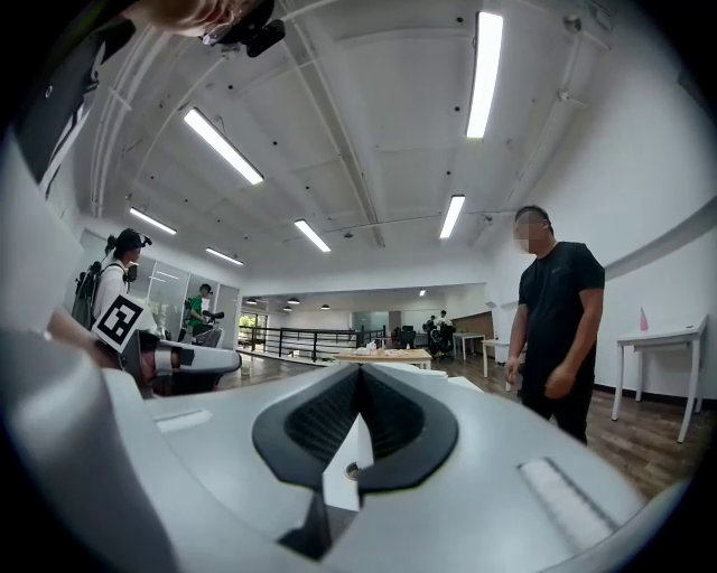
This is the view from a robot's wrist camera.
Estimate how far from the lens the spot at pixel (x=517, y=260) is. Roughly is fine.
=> That's 2.5 m.
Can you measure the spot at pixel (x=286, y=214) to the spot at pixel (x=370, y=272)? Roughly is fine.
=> It's about 2.5 m.
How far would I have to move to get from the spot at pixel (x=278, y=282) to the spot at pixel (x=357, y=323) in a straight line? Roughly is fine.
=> 2.8 m
